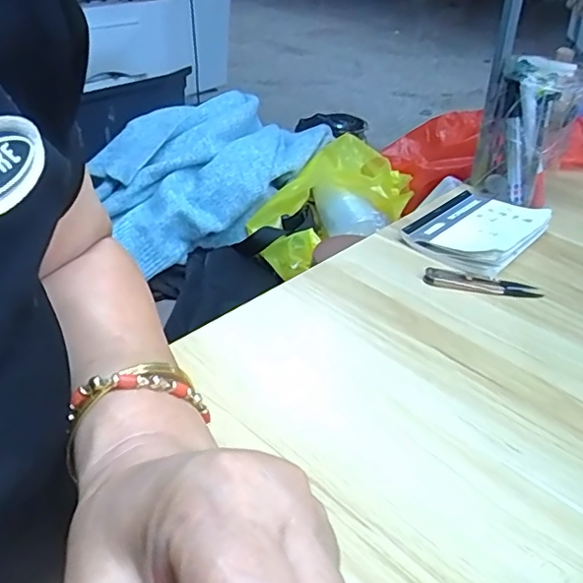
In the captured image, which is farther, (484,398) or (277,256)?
(277,256)

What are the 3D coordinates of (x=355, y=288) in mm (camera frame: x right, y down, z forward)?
(56, -3, 484)

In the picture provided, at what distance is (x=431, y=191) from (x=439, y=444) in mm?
486

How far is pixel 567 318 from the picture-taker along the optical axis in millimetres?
463

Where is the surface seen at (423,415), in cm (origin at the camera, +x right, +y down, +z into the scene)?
(8.9, 8.3, 37.2)

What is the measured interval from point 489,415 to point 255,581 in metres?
0.302

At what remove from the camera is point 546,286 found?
0.500 metres

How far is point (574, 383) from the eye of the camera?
0.405 m

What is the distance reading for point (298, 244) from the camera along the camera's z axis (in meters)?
0.690

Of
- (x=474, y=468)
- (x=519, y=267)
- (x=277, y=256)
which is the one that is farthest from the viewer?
(x=277, y=256)

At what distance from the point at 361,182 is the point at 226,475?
2.005 feet

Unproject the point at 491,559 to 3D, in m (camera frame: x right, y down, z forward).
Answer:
(0.106, 0.142, 0.292)

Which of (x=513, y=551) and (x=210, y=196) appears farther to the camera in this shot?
(x=210, y=196)

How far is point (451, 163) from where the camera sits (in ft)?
2.360

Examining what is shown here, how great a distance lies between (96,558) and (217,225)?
2.009ft

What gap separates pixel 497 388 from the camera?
15.60 inches

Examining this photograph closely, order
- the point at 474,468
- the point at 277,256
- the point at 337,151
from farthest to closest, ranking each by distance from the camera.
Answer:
the point at 337,151 > the point at 277,256 > the point at 474,468

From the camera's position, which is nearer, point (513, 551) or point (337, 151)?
point (513, 551)

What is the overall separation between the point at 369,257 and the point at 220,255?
23.2cm

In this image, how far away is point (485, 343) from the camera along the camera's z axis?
436 millimetres

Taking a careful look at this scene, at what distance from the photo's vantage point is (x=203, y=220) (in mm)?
725

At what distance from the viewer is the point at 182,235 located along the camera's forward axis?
73.3 cm

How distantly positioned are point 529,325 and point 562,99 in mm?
270
